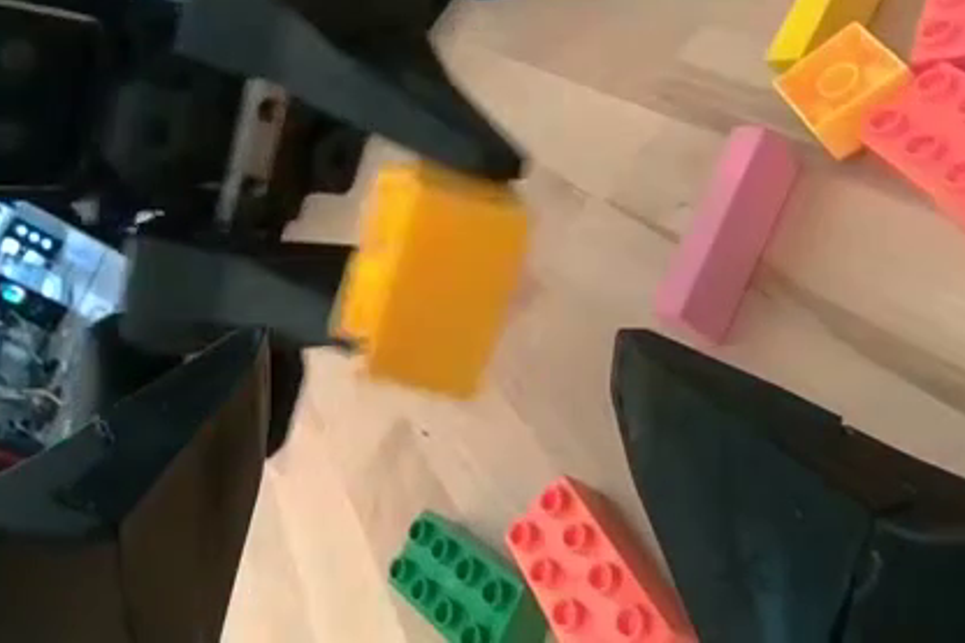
Would the camera flash's light be weaker by the time it reached the small yellow brick at pixel [441, 244] than at the small orange block at pixel [850, 75]?
[A] no
[B] yes

[A] no

Does a leftward nudge carry the small orange block at pixel [850, 75] toward the centre or away from the centre of the image?
[A] away from the centre
[B] toward the centre

[B] toward the centre

Assuming they are the same real size, which would fill more of this camera's frame, the small orange block at pixel [850, 75] or the small yellow brick at pixel [441, 244]?
[A] the small yellow brick
[B] the small orange block

[A] the small yellow brick

Making a two-panel strip of the small yellow brick at pixel [441, 244] and the small orange block at pixel [850, 75] arranged as they are in the photo, which panel goes on the left, the small orange block at pixel [850, 75] or the small yellow brick at pixel [441, 244]?
[A] the small yellow brick
[B] the small orange block

[A] the small yellow brick

